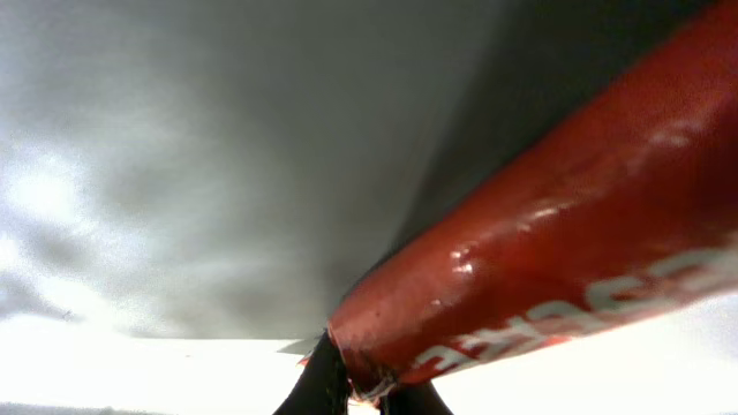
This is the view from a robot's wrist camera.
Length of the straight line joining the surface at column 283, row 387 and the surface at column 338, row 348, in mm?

Straight line: 69 millimeters.

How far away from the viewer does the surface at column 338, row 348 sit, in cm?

About 7.9 centimeters from the camera.

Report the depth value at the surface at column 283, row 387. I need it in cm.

Maybe 13.4 centimeters.

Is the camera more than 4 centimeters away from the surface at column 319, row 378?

Yes

